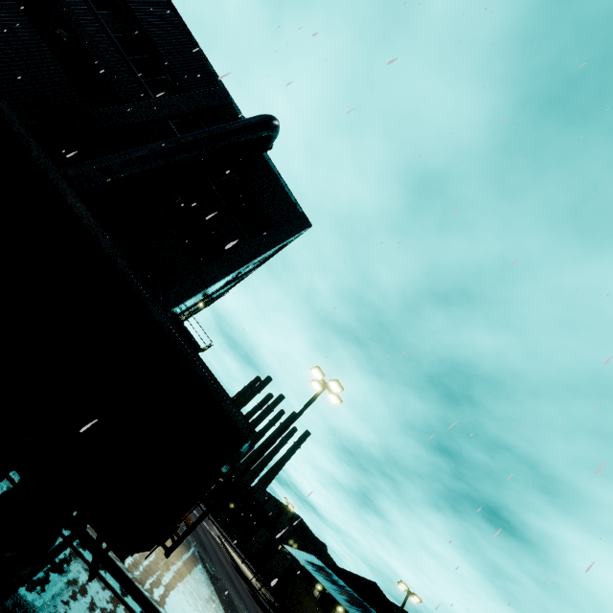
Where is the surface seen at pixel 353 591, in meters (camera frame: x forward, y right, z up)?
(40.59, 6.28, -37.74)

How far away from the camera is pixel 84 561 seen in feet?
22.5

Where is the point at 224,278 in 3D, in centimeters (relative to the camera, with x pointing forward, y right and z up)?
(1495, -400, 138)

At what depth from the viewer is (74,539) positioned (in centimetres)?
479

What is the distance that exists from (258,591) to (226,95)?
4636 cm

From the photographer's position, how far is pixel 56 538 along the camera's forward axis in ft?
15.2

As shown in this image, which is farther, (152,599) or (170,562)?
(170,562)

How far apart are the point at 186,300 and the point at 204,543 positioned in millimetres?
24837

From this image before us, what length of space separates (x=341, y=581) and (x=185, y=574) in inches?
1634

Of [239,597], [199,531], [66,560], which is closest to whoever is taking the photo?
[66,560]

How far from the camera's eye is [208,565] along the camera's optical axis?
2059 cm

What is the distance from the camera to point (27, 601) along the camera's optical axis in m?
4.61

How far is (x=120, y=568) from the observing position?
745 centimetres

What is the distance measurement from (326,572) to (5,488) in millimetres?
50866

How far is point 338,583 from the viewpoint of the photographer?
40.8 metres

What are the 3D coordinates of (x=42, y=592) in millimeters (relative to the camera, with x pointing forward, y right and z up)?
(5039, -4338, -4701)

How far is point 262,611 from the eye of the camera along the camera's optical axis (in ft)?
95.4

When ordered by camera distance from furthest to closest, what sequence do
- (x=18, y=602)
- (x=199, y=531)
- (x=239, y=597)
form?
1. (x=199, y=531)
2. (x=239, y=597)
3. (x=18, y=602)

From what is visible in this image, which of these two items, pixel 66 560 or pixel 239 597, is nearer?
pixel 66 560

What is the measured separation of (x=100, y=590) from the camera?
6613 millimetres

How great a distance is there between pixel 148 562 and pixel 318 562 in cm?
4809

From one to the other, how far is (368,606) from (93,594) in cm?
4564

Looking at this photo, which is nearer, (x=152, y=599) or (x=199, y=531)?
(x=152, y=599)
